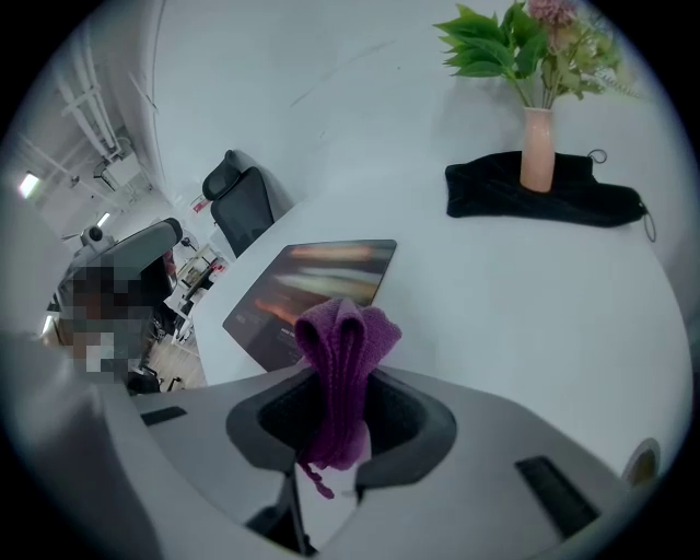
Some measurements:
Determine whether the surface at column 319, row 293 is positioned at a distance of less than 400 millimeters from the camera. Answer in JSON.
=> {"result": true}
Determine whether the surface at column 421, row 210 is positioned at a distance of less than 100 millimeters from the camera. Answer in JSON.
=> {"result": false}
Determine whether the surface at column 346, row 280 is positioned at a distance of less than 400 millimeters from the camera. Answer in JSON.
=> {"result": true}
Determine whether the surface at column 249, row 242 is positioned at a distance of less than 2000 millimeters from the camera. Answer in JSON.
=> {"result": true}
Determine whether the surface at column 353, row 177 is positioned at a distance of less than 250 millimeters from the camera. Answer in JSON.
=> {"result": false}
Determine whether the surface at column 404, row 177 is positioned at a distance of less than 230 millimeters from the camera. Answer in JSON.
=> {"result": false}
